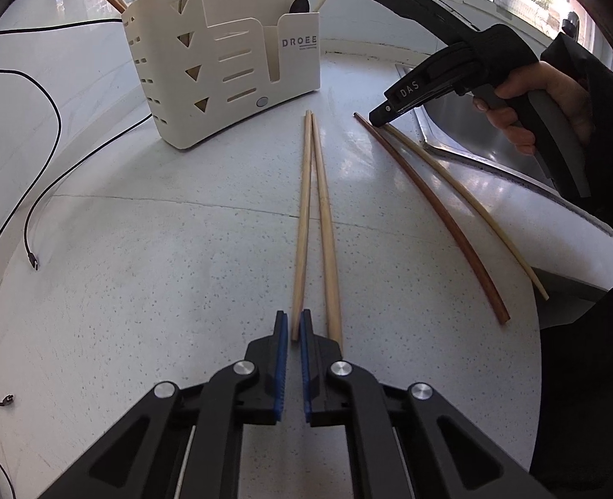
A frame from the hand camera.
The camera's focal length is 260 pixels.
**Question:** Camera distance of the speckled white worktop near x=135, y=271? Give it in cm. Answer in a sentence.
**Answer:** It's roughly 15.1 cm from the lens.

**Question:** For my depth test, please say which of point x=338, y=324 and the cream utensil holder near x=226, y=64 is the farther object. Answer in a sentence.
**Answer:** The cream utensil holder near x=226, y=64 is further away.

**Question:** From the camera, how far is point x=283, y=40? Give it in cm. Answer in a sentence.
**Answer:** Point x=283, y=40 sits about 21.2 cm away.

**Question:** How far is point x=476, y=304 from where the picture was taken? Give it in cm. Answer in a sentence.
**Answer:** Point x=476, y=304 sits about 13.4 cm away.

